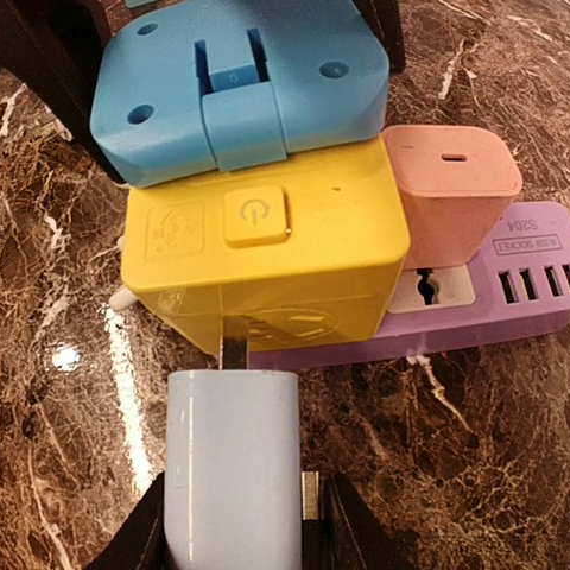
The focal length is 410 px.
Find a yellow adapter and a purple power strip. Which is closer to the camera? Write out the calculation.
Yellow adapter: pixel (292, 246), depth ≈ 7.6 cm
Purple power strip: pixel (536, 282), depth ≈ 12.6 cm
Compare the depths: 7.6 < 12.6
Answer: yellow adapter
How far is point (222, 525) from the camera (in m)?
0.066
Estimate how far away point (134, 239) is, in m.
0.083
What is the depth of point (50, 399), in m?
0.164
